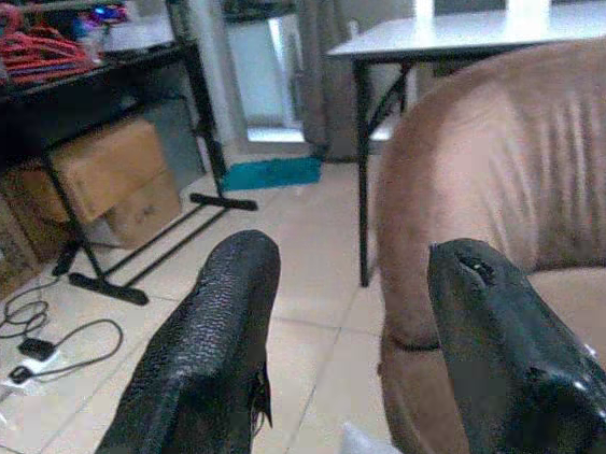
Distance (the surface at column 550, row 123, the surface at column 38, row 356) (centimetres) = 130
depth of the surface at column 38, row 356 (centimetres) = 118
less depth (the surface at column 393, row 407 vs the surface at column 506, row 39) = surface at column 393, row 407
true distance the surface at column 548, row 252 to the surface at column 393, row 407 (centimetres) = 37
